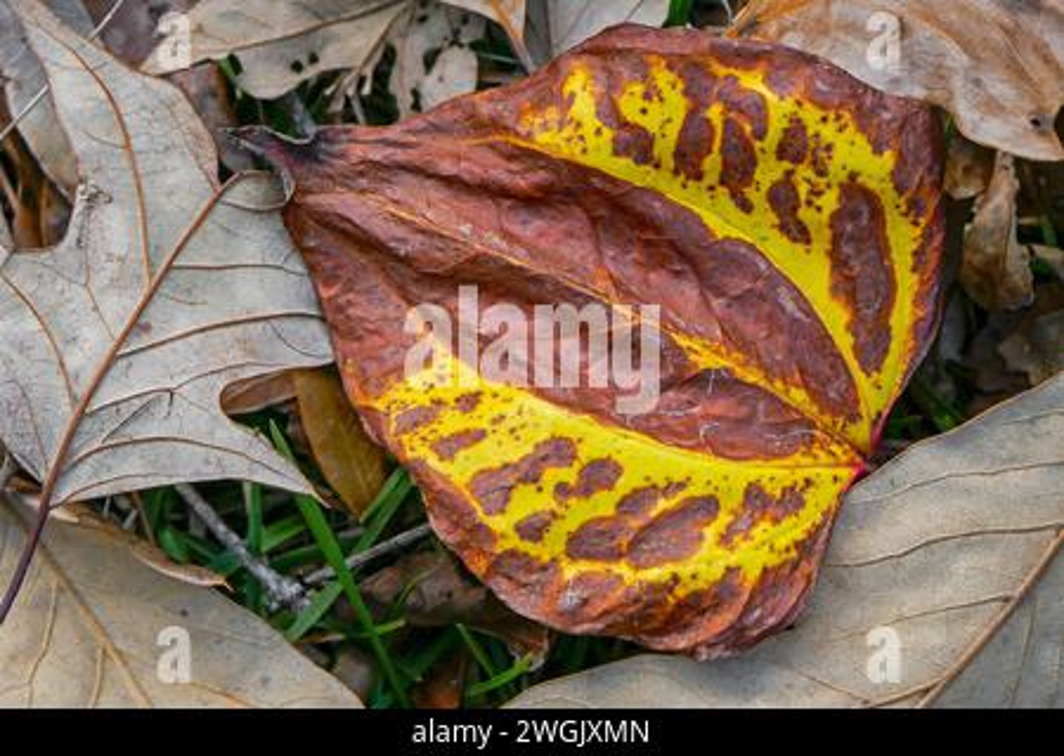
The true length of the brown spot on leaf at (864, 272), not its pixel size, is 0.9 inches.
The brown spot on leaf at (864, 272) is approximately 0.3 inches in width.
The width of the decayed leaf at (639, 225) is 3.0 inches.
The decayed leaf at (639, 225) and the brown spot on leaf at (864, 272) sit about 1.1 inches from each other.
